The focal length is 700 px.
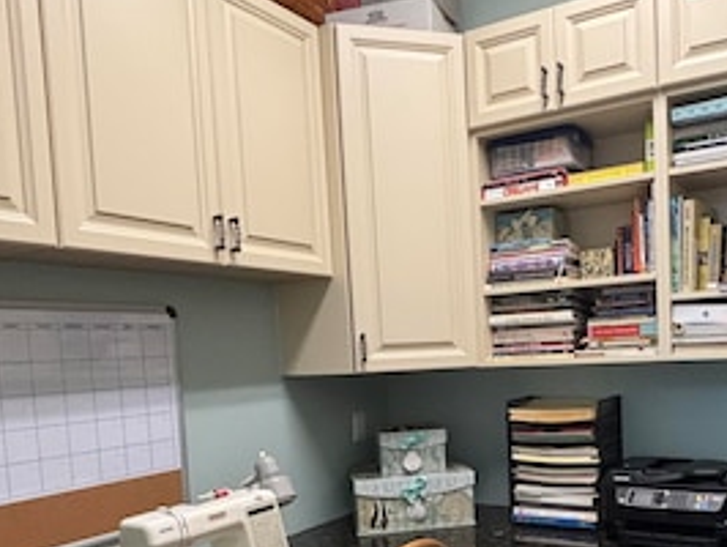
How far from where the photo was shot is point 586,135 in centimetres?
229

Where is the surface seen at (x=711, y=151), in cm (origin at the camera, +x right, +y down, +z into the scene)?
(96, -33, 187)

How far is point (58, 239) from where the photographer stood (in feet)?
5.04

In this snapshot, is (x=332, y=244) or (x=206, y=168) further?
(x=332, y=244)

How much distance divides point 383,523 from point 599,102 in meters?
1.45

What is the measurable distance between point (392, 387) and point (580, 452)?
93 cm

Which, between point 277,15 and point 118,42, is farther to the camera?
point 277,15

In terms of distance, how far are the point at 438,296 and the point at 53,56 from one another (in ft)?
3.75

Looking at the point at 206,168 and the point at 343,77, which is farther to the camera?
the point at 343,77

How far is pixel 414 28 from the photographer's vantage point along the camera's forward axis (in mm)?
2334

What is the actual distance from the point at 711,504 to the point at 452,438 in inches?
42.4

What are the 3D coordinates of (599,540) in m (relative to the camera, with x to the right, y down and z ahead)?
(0.71, 0.79, 1.90)

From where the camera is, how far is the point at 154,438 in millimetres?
1927

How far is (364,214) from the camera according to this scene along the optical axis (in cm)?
220

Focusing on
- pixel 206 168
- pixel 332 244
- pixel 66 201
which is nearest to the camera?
pixel 66 201

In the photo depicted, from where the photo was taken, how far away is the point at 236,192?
1933 mm

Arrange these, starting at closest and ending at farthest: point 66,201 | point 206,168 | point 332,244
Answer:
1. point 66,201
2. point 206,168
3. point 332,244

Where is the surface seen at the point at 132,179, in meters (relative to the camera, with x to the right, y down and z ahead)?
(-0.48, -0.18, 1.69)

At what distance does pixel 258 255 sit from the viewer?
1955mm

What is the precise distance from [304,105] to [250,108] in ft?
0.70

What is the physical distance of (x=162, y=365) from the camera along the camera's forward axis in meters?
1.99

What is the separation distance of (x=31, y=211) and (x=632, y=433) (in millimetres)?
1776

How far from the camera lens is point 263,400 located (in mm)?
2260
